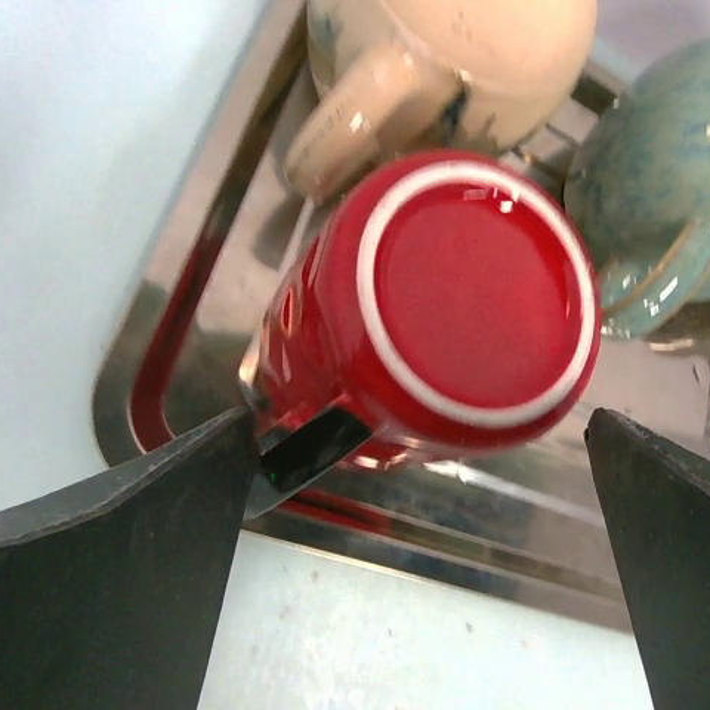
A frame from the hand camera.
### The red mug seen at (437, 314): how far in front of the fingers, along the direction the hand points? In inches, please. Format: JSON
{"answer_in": 0.5}

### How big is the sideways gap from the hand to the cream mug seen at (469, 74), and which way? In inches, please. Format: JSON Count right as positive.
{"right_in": 0.6}

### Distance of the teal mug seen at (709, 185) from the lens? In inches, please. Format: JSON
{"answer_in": 8.2}

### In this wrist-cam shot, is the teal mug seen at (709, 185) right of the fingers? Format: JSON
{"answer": true}

